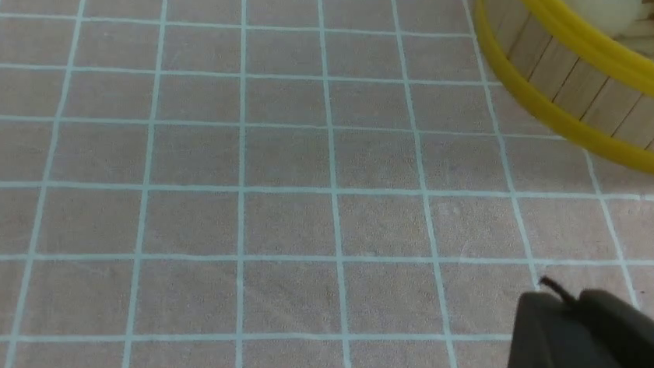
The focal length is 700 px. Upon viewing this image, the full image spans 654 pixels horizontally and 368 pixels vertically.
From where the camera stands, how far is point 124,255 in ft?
1.059

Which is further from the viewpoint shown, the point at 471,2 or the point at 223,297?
the point at 471,2

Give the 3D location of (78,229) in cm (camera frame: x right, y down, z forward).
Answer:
(-11.7, 2.2, 32.7)

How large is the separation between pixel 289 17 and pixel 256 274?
6.92 inches

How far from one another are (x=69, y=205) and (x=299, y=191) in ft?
0.367

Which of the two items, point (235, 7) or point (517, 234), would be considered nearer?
point (517, 234)

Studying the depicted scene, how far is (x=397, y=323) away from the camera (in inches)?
12.68

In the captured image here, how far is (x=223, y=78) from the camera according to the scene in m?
0.392

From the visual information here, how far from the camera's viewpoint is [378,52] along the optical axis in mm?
419

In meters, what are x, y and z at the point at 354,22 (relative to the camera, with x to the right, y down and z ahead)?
(0.017, -0.099, 0.431)

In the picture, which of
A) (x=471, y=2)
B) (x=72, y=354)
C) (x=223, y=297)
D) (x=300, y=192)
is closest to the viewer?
(x=72, y=354)

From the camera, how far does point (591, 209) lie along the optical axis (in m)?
0.372

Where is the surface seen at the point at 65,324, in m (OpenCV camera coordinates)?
(-0.113, 0.061, 0.302)

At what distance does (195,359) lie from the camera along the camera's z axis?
0.301 m

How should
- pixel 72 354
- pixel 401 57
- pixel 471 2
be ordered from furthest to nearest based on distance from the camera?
pixel 471 2
pixel 401 57
pixel 72 354

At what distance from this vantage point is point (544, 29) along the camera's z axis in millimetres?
375

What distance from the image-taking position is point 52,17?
1.319 feet

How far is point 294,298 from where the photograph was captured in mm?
322

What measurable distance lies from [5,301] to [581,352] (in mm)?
272

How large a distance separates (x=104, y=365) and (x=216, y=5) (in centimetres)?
22.9

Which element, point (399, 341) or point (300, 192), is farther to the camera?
point (300, 192)

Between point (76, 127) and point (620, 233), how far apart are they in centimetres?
28.4

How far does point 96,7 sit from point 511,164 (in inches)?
10.05
